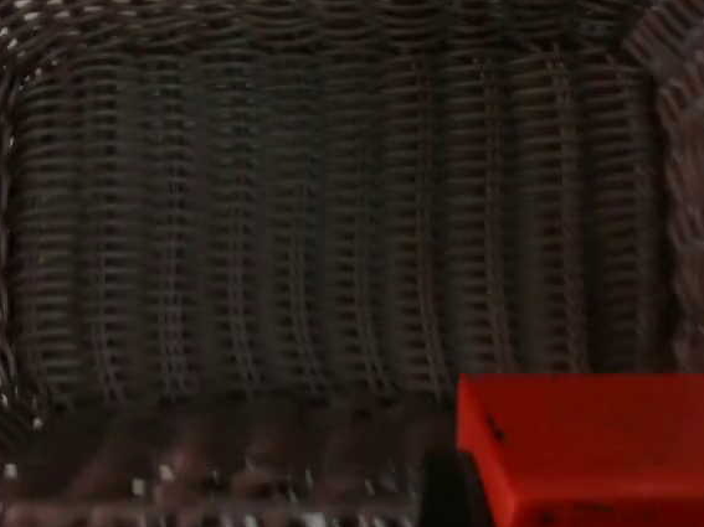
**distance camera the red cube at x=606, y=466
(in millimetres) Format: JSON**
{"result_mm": 87}

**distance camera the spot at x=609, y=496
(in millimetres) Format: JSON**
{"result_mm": 82}

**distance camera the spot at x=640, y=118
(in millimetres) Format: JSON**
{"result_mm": 261}

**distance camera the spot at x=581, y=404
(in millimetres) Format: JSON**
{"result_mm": 109}

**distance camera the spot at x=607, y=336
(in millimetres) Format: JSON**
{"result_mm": 251}

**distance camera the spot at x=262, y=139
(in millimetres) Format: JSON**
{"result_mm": 265}

